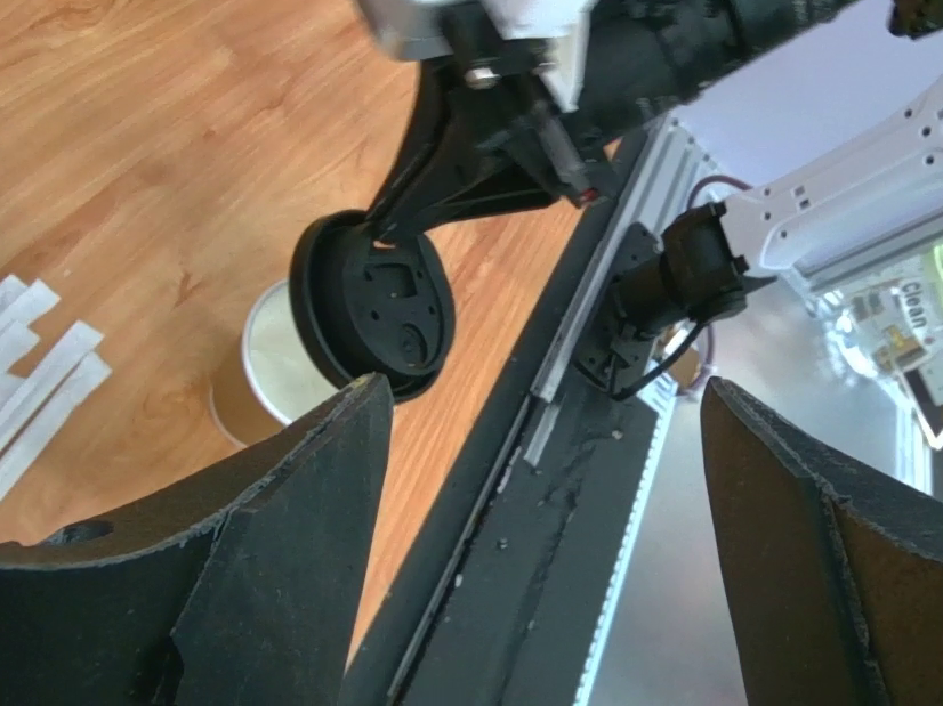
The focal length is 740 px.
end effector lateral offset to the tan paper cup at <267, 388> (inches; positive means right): -5.2
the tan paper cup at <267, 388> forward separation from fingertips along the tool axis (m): 0.110
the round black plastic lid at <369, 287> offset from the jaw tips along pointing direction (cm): 12.1
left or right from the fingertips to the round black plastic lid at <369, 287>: left
